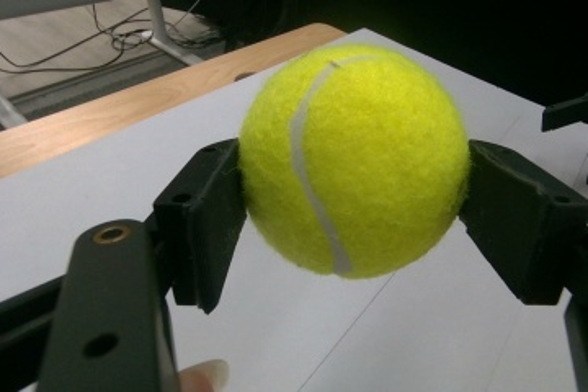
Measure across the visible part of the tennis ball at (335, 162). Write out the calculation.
Physical size ≈ 5.2 cm
Edge pixels: (243, 174), (468, 147)
Size in the image = √((468 − 243)² + (174 − 147)²) = 227 px
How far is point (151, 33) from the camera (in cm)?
193.4
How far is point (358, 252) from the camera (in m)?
0.076
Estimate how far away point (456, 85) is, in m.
0.524
